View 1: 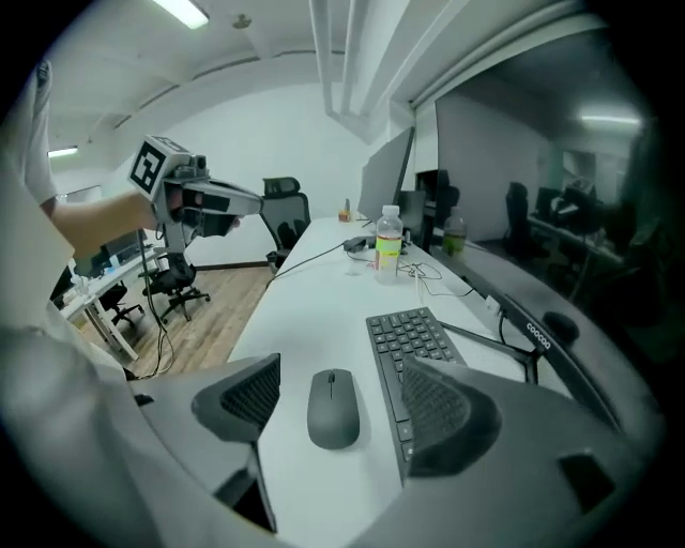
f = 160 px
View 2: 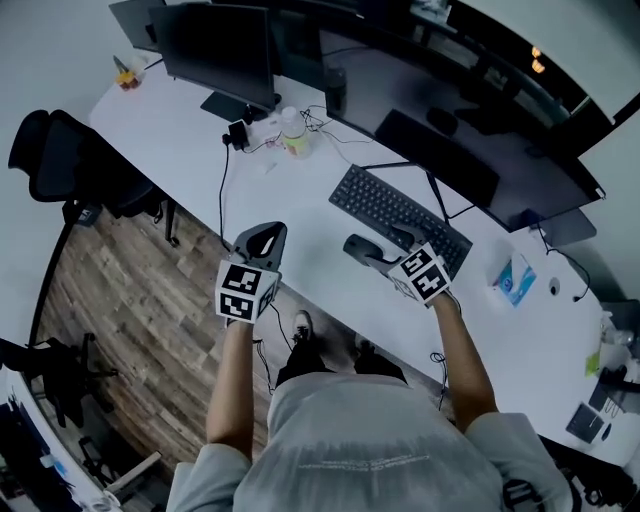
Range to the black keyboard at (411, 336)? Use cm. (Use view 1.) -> approximately 25.4 centimetres
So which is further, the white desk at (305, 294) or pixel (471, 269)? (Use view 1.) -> the white desk at (305, 294)
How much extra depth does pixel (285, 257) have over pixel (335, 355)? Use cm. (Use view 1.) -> approximately 73.4 centimetres
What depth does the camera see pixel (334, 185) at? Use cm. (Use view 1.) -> approximately 180.5 centimetres
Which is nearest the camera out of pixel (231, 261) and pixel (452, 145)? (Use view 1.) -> pixel (452, 145)
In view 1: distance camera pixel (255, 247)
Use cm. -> approximately 210.4 centimetres
